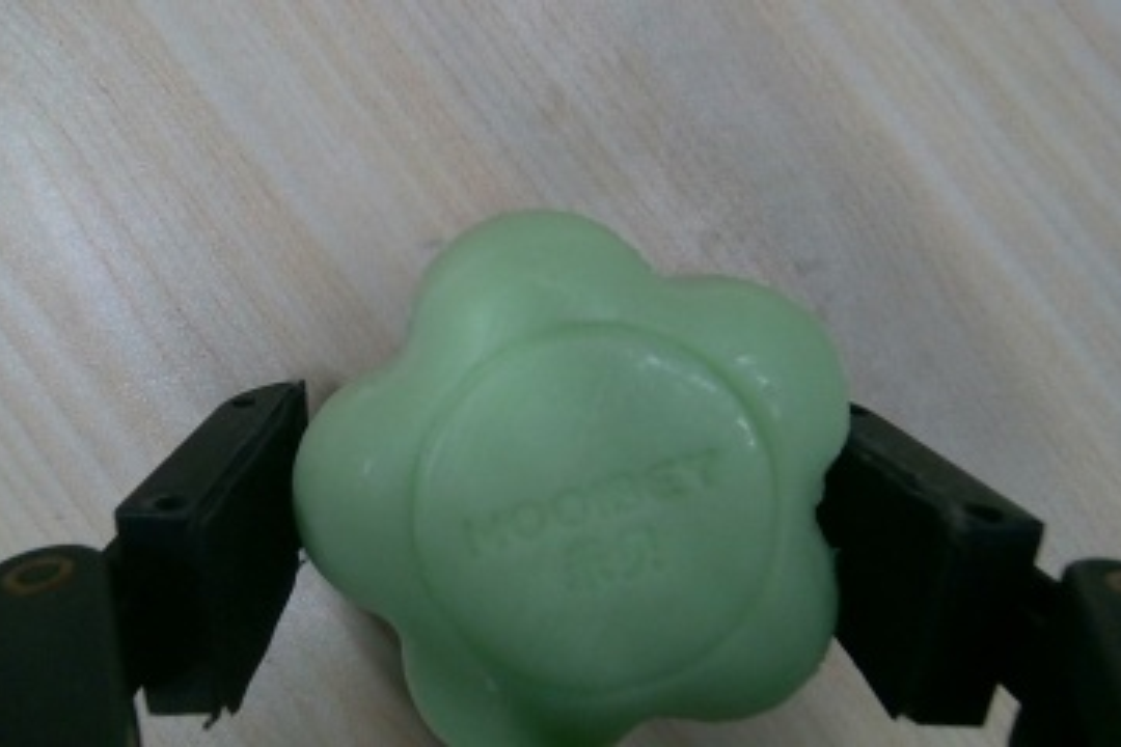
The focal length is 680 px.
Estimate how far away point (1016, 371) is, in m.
0.11
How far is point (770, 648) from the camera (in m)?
0.06
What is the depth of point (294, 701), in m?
0.11
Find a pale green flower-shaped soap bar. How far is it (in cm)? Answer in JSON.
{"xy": [558, 477], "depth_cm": 6.0}
